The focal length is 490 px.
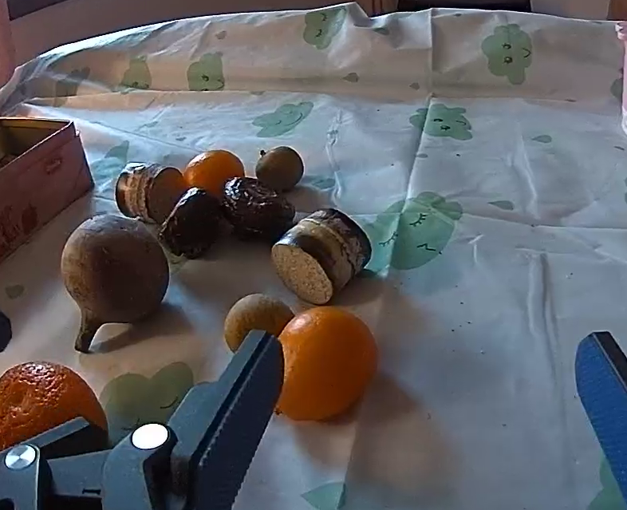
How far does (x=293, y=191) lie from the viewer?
285mm

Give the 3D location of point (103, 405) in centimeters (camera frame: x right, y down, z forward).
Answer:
(-8.5, 5.9, 17.4)

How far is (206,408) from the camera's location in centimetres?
9.3

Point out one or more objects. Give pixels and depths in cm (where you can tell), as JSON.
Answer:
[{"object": "smooth orange kumquat", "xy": [328, 362], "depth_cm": 14.9}, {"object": "small tan round fruit", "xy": [256, 318]}]

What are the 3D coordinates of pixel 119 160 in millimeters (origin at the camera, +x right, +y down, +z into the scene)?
(-152, -68, 352)

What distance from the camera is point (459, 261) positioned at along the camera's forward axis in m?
0.21

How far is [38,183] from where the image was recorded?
28.3 centimetres

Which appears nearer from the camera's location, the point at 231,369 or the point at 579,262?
the point at 231,369

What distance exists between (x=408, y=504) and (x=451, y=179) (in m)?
0.19

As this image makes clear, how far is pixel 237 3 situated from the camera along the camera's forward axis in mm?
1702

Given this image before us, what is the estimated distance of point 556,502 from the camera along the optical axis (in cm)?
11.7

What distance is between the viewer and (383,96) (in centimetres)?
38.9

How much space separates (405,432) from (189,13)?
1.72 meters

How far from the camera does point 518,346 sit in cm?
16.9

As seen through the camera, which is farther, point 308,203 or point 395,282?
point 308,203

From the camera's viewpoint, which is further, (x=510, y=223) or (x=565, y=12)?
(x=565, y=12)

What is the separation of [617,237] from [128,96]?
0.45m

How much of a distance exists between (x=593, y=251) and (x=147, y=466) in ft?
0.68
